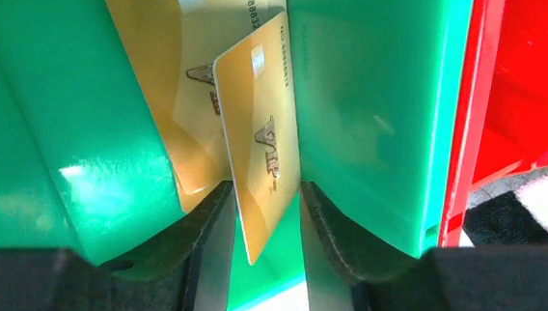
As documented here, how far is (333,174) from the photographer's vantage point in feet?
0.56

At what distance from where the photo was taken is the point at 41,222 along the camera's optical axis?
13.3 cm

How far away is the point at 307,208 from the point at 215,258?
0.102ft

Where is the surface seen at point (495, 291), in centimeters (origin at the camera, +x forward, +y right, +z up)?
(3.2, 1.7, -1.0)

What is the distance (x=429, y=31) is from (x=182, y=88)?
0.09 m

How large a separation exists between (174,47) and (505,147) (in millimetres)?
187

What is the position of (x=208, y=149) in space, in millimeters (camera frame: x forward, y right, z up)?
(166, -26, 3)

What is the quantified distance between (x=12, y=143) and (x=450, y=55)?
0.12 meters

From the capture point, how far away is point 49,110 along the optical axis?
134mm

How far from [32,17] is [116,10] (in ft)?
0.08

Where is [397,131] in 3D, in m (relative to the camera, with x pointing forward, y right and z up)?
(0.126, 0.038, 0.007)

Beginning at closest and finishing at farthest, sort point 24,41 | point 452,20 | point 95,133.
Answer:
point 452,20
point 24,41
point 95,133

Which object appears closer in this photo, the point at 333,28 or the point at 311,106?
the point at 333,28

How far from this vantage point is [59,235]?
0.474ft

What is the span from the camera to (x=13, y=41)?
0.12 metres

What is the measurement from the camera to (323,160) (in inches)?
6.86

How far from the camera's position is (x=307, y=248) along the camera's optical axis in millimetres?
113

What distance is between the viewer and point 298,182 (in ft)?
0.63

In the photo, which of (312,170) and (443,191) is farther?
(312,170)

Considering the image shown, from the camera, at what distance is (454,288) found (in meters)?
0.03

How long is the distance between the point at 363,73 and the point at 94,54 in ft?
0.29

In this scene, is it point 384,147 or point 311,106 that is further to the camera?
point 311,106

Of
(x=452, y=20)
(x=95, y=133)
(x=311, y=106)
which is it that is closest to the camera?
(x=452, y=20)
